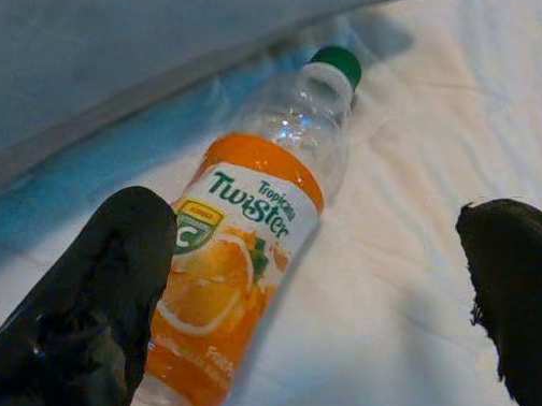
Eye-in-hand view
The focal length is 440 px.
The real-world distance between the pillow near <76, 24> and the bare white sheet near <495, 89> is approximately 0.230 meters.
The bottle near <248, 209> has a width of 0.051 meters.
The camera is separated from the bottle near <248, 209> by 0.168 meters.
